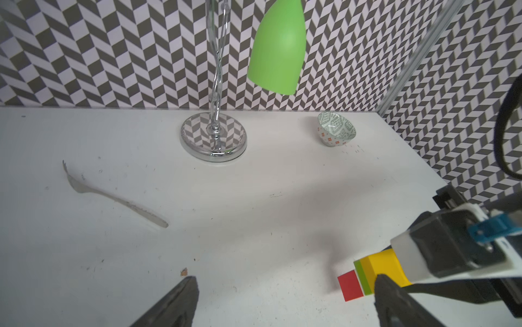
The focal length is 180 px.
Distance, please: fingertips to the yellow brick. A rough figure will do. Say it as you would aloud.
Fifteen centimetres.
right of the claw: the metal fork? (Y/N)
N.
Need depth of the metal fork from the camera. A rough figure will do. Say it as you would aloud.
Twenty-eight centimetres.
